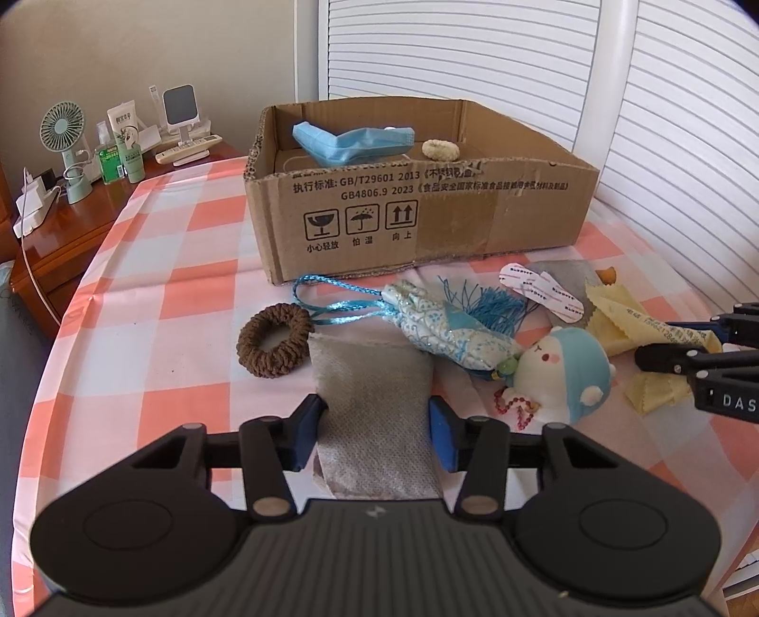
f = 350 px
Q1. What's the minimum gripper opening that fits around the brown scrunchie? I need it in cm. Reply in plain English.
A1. The brown scrunchie is roughly 4.6 centimetres across.

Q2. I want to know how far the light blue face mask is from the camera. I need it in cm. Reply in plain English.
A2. From the viewpoint of this photo, the light blue face mask is 24.9 centimetres away.

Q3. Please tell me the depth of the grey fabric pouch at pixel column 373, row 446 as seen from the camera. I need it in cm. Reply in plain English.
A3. Measured from the camera, the grey fabric pouch at pixel column 373, row 446 is 13.5 centimetres away.

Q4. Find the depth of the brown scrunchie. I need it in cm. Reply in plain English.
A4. In camera coordinates, the brown scrunchie has a depth of 17.7 centimetres.

